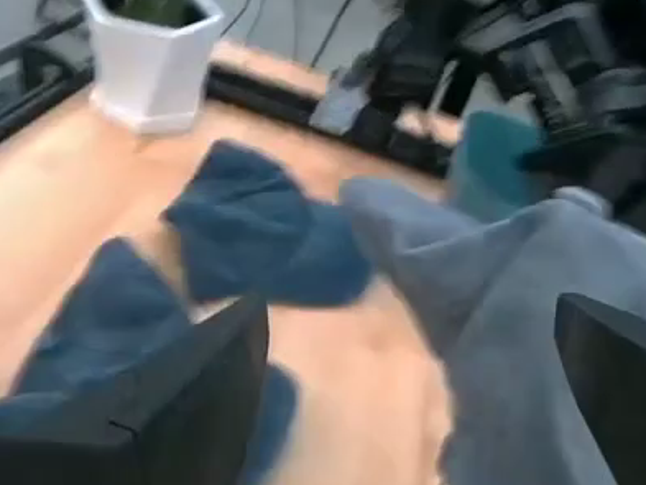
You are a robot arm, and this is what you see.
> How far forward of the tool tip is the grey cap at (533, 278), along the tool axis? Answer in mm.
57
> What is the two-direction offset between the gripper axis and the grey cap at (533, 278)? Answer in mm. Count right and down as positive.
[46, 21]
